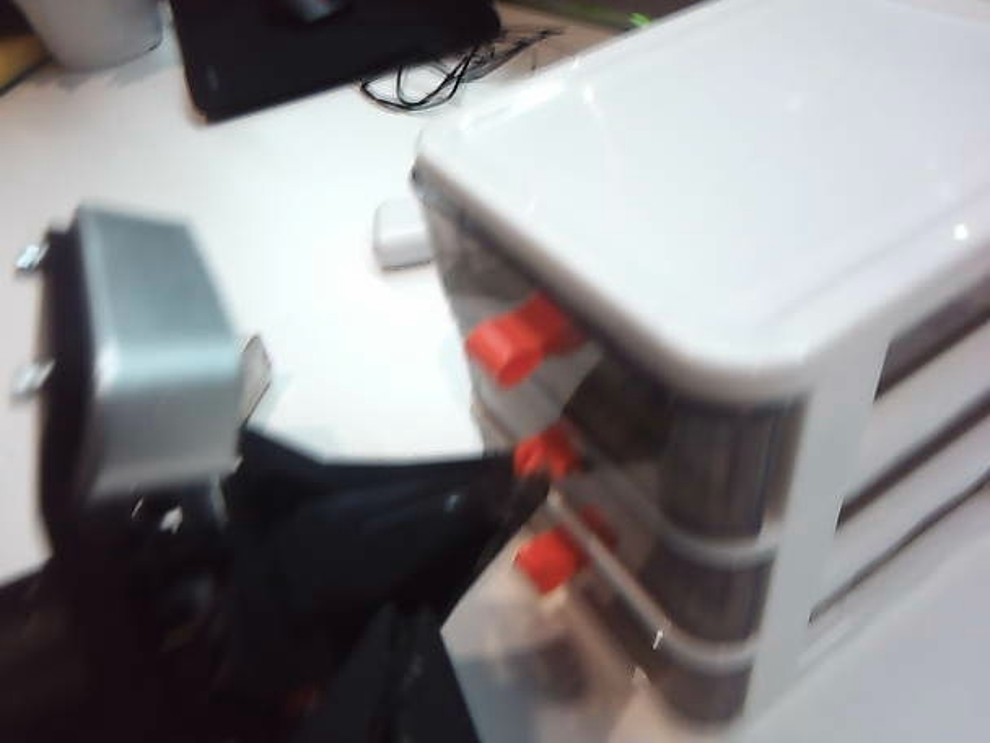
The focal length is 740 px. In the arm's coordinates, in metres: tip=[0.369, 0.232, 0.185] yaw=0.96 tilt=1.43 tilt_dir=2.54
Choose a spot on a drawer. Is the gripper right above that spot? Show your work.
Drawer: pixel (728, 206)
Where the gripper would land: (414, 655)
Offset right in the picture ≈ 0.063 m
Offset up in the picture ≈ 0.097 m
Picture right, in the arm's axes = (cos(yaw), sin(yaw)) = (cos(0.96), sin(0.96)) = (0.574, 0.819)
Picture up, in the arm's axes = (-sin(yaw), cos(yaw)) = (-0.819, 0.574)
Move = offset right × picture right + offset up × picture up = 0.063 × (0.574, 0.819) + 0.097 × (-0.819, 0.574) = (-0.043, 0.107) m
Target = tip + move = (0.369, 0.232) + (-0.043, 0.107) = (0.326, 0.339) m
Distance to move = √((-0.043)² + 0.107²) = 0.115 m
Lined up (within 0.02 m)? 0.115 ≥ 0.02, so no
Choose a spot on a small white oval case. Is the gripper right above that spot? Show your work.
Small white oval case: pixel (403, 232)
Where the gripper would land: (414, 655)
Offset right in the picture ≈ -0.054 m
Offset up in the picture ≈ 0.327 m
Picture right, in the arm's axes = (cos(yaw), sin(yaw)) = (cos(0.96), sin(0.96)) = (0.574, 0.819)
Picture up, in the arm's axes = (-sin(yaw), cos(yaw)) = (-0.819, 0.574)
Move = offset right × picture right + offset up × picture up = -0.054 × (0.574, 0.819) + 0.327 × (-0.819, 0.574) = (-0.299, 0.143) m
Target = tip + move = (0.369, 0.232) + (-0.299, 0.143) = (0.070, 0.375) m
Distance to move = √((-0.299)² + 0.143²) = 0.331 m
Lined up (within 0.02 m)? 0.331 ≥ 0.02, so no
